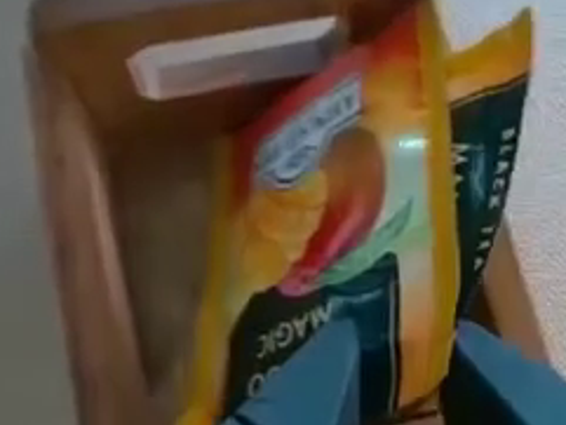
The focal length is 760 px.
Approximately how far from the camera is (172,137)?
17.1 cm

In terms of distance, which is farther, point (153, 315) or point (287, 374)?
point (153, 315)

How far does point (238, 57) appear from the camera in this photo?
6.23 inches

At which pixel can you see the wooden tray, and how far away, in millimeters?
(95, 172), 141 millimeters

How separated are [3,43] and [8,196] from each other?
0.041 m

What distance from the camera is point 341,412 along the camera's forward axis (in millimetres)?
77

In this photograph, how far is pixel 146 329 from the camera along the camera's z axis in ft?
0.567

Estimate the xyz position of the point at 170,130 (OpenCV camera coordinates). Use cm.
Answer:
(-2.4, -1.8, 16.8)

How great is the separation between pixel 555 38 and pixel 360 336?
12.9 centimetres

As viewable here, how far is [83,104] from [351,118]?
53mm

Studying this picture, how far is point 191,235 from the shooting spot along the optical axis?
17.9cm

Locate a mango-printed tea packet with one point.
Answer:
(320, 219)

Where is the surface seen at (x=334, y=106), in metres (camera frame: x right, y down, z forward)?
(0.009, -0.018, 0.132)

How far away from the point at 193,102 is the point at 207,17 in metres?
0.029

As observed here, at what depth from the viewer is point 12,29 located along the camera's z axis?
19.7cm

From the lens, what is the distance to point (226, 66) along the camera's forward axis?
0.158 meters

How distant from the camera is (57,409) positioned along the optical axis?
0.556ft
